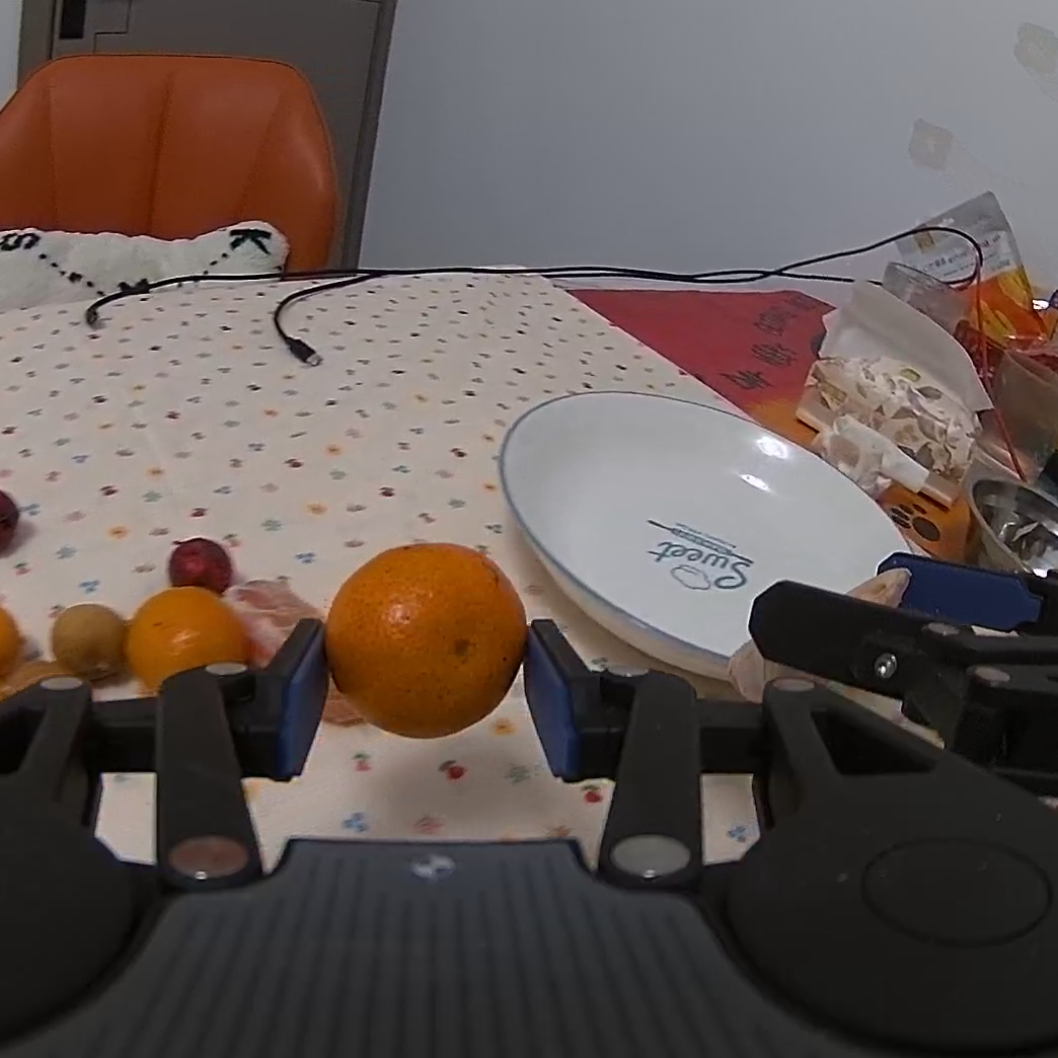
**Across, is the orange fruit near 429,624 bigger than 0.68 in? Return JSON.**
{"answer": true}

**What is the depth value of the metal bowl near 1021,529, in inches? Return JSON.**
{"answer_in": 14.8}

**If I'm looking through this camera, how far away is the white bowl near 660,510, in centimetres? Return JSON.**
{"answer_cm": 36.7}

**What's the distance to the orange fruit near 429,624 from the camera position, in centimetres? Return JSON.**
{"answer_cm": 13.6}

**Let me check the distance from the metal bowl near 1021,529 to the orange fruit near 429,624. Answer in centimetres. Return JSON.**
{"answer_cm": 45.0}

